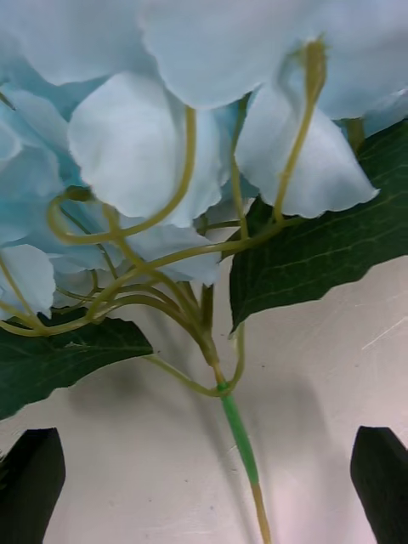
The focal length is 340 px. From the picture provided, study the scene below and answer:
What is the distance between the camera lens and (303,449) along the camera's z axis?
0.117 m

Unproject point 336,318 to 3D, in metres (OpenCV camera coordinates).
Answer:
(0.049, 0.016, 0.121)

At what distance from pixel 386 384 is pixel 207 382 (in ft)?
0.208

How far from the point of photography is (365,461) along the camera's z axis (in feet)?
0.291

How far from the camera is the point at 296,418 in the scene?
11.8 centimetres

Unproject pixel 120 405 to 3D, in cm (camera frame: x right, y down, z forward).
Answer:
(-2.9, 4.8, 12.2)

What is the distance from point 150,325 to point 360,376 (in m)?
0.078

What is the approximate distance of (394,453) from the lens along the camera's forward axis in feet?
0.260

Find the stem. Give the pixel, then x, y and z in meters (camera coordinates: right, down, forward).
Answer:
(242,443), at (0.015, 0.060, 0.117)

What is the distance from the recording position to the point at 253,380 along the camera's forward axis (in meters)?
0.120

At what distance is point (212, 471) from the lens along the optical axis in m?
0.118

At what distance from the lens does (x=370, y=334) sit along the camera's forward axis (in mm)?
119

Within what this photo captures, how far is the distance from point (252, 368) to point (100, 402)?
0.186 feet

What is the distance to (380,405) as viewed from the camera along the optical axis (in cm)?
11.7

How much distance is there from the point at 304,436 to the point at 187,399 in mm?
43
